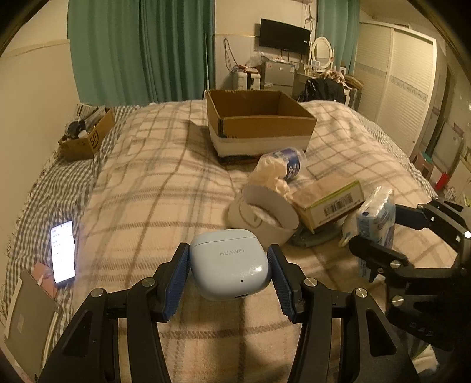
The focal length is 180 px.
[request] Which has the larger distance to the camera, the pale blue earbud case or the flat carton?
[reply] The flat carton.
[request] What's the z-distance of the crumpled tissue from the camera?
[reply] Roughly 27.3 centimeters.
[request] Before I do anything, I need to know how wide the pale blue earbud case is.
[reply] Roughly 4.4 centimeters.
[request] Need depth of the open cardboard box from the camera.
[reply] Roughly 30.9 centimeters.
